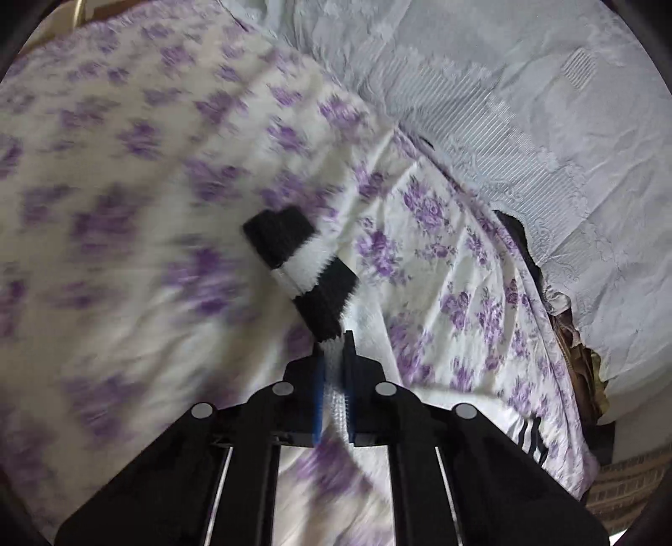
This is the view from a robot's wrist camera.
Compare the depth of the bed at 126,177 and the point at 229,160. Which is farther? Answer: the point at 229,160
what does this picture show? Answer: a black gripper is holding a white knit item with black stripes, which looks like a sock, over a sheet with purple flowers.
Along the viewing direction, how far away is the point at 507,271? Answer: 0.327 meters
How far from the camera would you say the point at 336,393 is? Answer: 0.123 meters
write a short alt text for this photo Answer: a gripper pinching a black-and-white striped knit item above a purple floral sheet.
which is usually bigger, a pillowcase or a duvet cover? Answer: a duvet cover
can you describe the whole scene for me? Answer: a black two-fingered gripper reaches in from the bottom and pinches a white, sock-like piece of fabric with black stripes. under it is a rumpled pale sheet printed with purple flowers. a white cloth with a lacy pattern hangs in the background, with some darker and brown items at the right edge.
